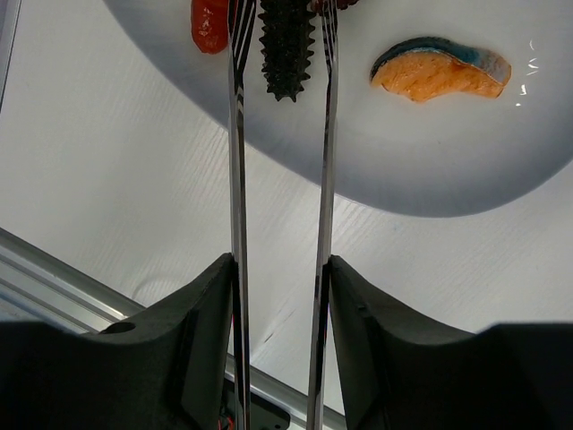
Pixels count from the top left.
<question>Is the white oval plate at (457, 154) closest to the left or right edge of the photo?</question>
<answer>right</answer>
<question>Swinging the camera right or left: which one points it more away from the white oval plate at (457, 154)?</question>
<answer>left</answer>
